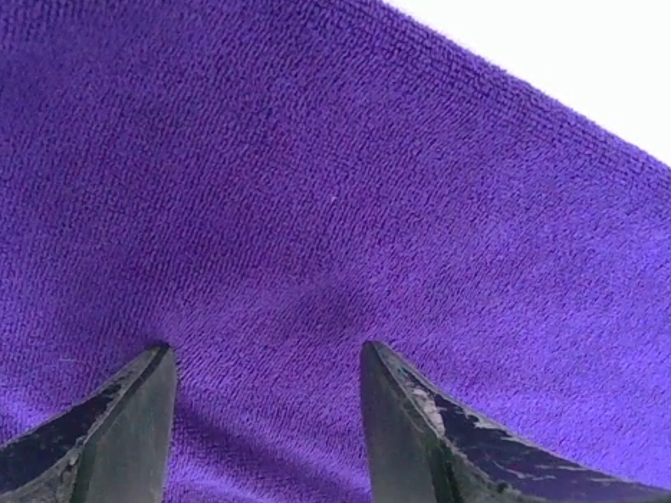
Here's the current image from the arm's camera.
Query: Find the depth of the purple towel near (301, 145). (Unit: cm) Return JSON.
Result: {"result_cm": 12.7}
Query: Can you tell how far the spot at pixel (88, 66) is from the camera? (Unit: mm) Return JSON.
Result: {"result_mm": 105}
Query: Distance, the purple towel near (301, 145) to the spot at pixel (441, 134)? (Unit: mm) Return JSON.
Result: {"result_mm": 30}
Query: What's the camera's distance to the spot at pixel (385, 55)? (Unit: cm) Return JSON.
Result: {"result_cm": 12.2}
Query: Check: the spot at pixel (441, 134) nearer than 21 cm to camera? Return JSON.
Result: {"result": true}
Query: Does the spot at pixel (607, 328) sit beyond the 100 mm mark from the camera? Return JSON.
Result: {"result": true}
